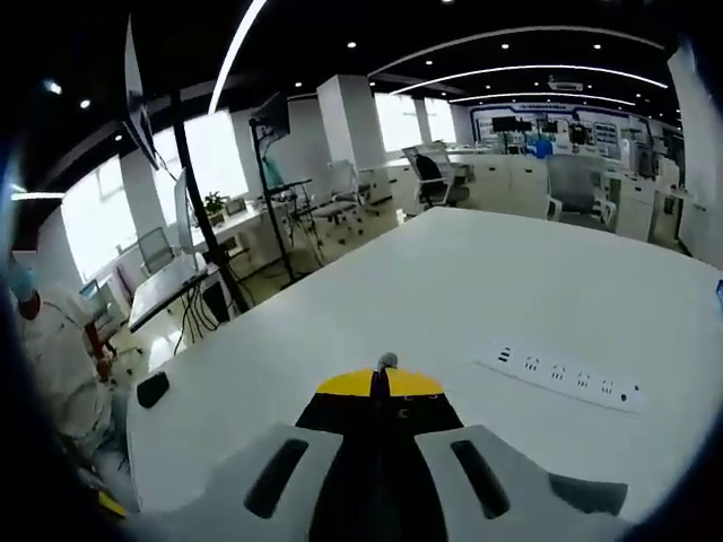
What's the range from the camera to the spot at pixel (537, 134)? No need to be exact.
Approximately 382 cm
What's the range from the camera to the spot at pixel (299, 245)? No need to be exact.
Approximately 303 cm
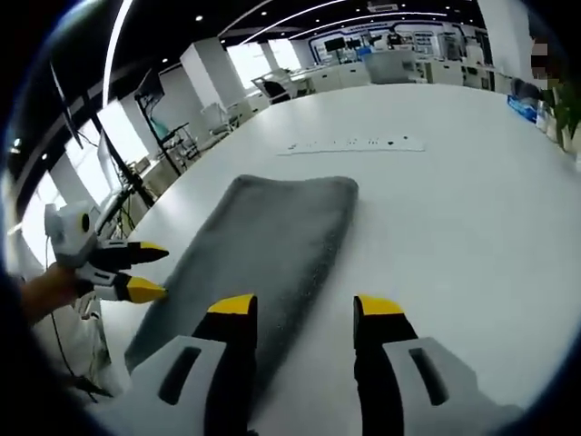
What's the range from the camera to the spot at pixel (287, 94)? No need to be exact.
Approximately 204 cm
What's the range from the camera to the spot at pixel (169, 78)? No need to be exact.
Approximately 296 cm
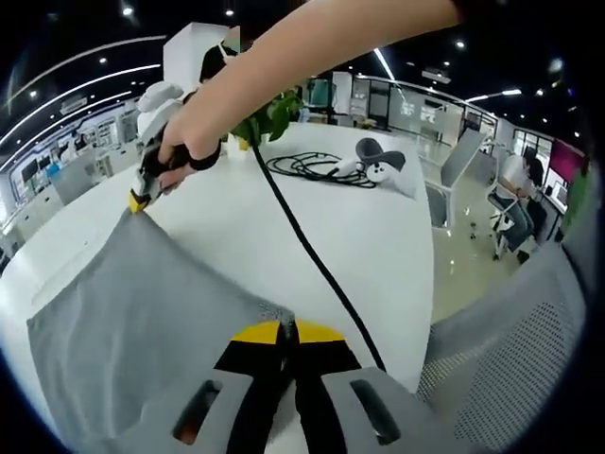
What's the range from the camera to the spot at pixel (181, 186)? No need to be exact.
Approximately 45 cm
What's the range from the camera to the spot at pixel (362, 68)? No need to be exact.
Approximately 418 cm
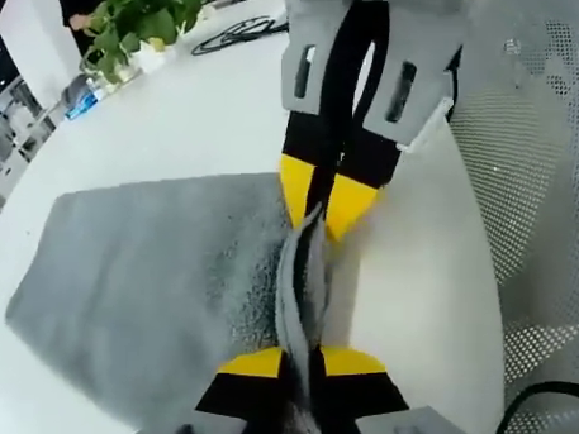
What's the range from the camera to the spot at pixel (254, 265)? No need to be exact.
Approximately 14 cm
What's the range from the camera to the spot at pixel (107, 173)? No need to be exact.
Approximately 29 cm
